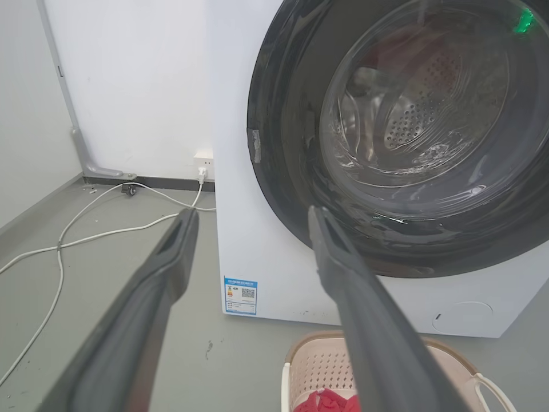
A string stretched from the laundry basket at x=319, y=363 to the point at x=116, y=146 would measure 42.6 inches.
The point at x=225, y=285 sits 23.7 inches from the camera.
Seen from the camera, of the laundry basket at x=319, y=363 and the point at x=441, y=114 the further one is the laundry basket at x=319, y=363.
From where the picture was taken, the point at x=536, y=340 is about 25.6 inches away.
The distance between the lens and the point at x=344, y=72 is 14.7 inches.
